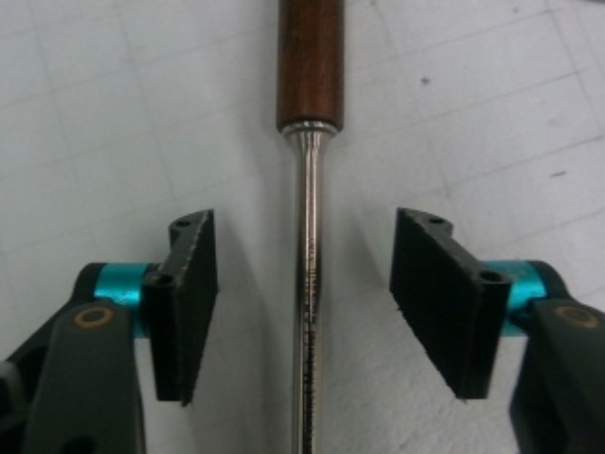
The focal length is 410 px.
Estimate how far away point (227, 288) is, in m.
0.11
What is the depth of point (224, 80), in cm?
11.2
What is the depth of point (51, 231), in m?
0.11
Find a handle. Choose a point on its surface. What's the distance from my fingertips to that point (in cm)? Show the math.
Where the fingertips would meet: at (295, 250), depth ≈ 11.2 cm
Handle: at (305, 52), depth ≈ 10.1 cm
Forward = object depth − fingertip depth = 10.1 − 11.2 = -1.1 cm
Right of the fingertips ≈ 0.2 cm
Down from the fingertips ≈ -4.9 cm
Total distance = √(forward² + right² + down²) = √((-1.1)² + 0.2² + (-4.9)²) = 5.0 cm
